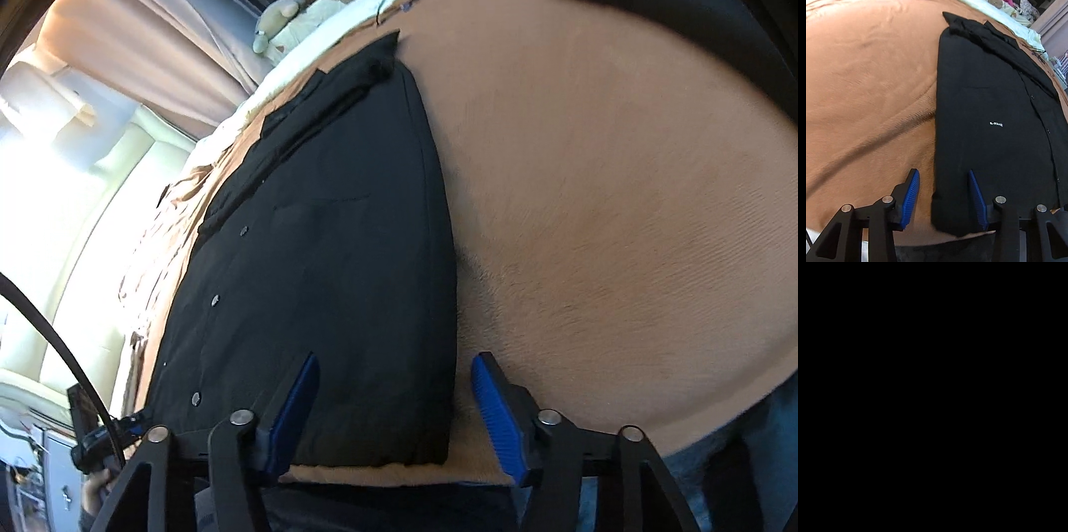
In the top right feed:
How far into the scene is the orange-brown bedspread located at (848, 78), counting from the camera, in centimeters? 13.5 centimeters
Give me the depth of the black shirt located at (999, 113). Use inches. 7.6 inches
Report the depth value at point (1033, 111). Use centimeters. 24.9 centimeters
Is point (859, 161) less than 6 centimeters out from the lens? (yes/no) no
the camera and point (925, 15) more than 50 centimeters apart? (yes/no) no
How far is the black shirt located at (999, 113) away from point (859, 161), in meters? 0.188 meters
